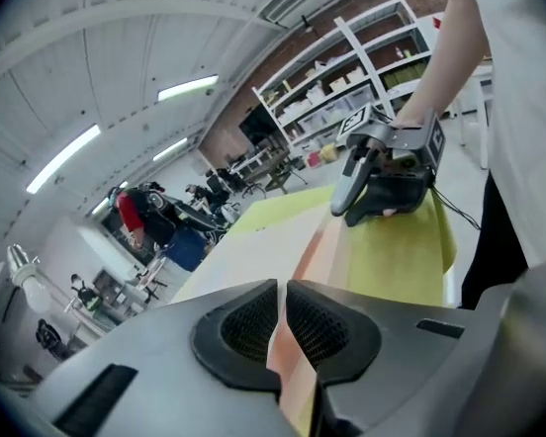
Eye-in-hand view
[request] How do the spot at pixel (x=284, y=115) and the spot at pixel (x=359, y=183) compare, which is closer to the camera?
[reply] spot at pixel (x=359, y=183)
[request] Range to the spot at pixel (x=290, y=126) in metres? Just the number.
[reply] 2.92
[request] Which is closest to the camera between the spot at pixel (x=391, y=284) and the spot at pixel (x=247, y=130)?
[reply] spot at pixel (x=391, y=284)
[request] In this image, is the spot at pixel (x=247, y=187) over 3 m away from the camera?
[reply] yes
